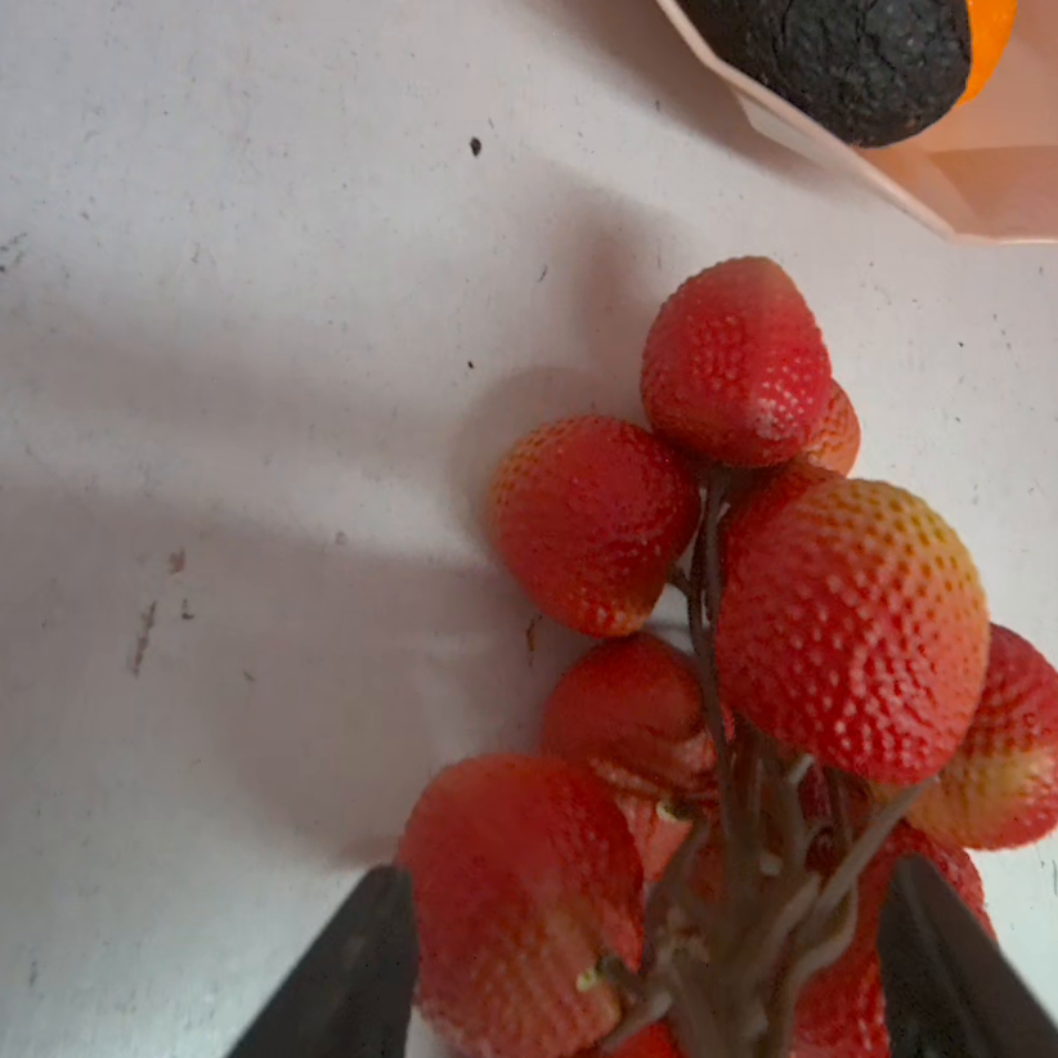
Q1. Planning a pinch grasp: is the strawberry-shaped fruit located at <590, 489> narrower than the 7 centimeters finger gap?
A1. yes

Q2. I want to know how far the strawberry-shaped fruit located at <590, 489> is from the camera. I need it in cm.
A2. 15.0 centimeters

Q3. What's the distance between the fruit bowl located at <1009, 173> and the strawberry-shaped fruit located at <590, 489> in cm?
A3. 15.3 centimeters

